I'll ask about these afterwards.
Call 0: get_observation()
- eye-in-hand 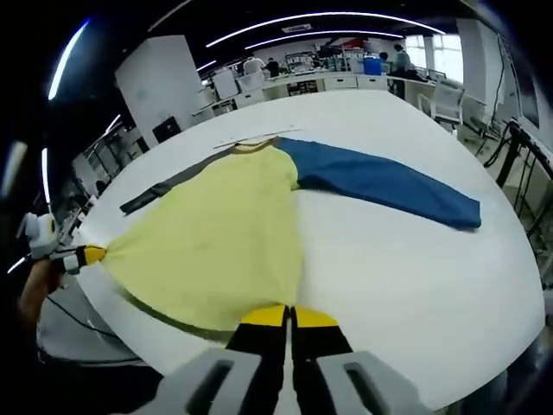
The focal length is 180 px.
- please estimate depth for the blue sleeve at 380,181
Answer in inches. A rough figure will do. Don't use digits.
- Ten inches
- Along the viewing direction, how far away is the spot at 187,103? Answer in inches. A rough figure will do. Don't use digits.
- Eighty-seven inches
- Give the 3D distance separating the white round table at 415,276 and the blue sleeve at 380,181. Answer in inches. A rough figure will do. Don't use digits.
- Six inches
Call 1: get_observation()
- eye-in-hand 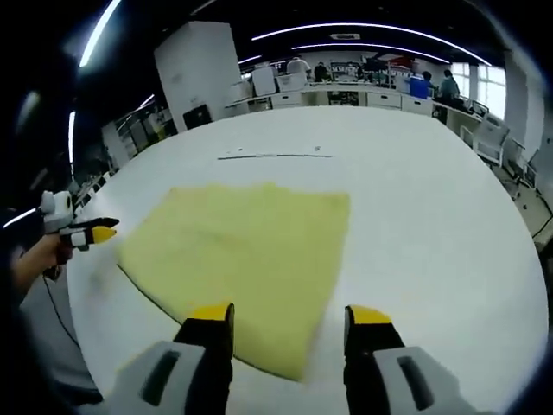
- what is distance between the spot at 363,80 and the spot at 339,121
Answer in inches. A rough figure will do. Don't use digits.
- Two hundred twelve inches
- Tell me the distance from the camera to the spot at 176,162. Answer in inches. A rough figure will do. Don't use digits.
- Twenty-one inches
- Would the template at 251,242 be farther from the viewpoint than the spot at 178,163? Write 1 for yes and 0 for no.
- 0
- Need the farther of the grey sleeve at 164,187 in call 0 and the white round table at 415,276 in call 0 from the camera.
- The grey sleeve
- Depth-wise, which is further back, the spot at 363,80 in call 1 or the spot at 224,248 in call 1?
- The spot at 363,80 in call 1
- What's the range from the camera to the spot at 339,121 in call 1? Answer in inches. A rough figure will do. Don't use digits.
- Twenty inches
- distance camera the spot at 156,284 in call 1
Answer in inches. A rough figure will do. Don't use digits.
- Seven inches
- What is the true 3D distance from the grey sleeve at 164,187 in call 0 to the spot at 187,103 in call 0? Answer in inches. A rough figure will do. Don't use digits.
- One hundred thirteen inches
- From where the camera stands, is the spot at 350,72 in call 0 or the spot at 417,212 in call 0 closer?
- The spot at 417,212 in call 0
